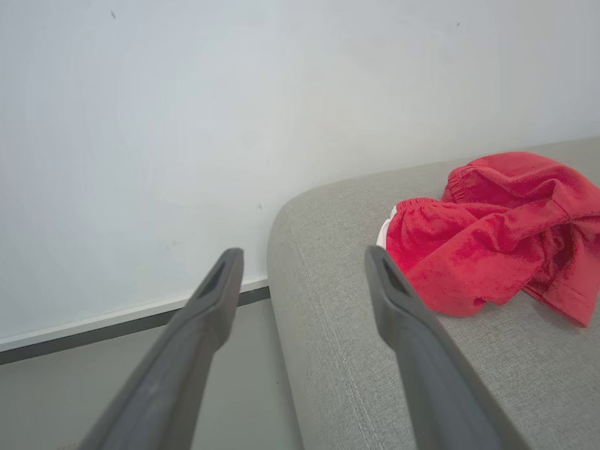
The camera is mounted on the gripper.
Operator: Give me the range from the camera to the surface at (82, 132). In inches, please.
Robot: Around 19.4 in.
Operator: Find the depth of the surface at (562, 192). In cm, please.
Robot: It's 21.4 cm away.
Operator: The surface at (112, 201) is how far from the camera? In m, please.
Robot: Maybe 0.552 m.
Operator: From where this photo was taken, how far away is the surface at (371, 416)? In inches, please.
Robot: About 8.2 in.
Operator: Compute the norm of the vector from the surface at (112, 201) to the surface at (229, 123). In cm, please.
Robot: Somewhere around 24.8 cm.
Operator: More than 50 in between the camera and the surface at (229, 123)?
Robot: No.
